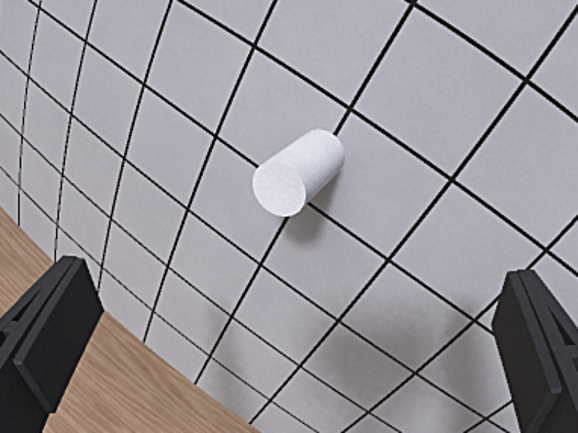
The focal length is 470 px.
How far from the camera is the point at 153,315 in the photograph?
229mm

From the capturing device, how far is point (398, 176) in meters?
0.14

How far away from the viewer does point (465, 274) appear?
14.1cm

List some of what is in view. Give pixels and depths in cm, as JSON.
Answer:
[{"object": "cap", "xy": [298, 173], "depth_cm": 11.8}]

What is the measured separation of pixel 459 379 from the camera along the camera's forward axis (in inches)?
6.32

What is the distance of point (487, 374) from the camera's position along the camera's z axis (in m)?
0.15

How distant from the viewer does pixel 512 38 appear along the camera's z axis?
10.5cm

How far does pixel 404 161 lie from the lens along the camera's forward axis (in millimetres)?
134
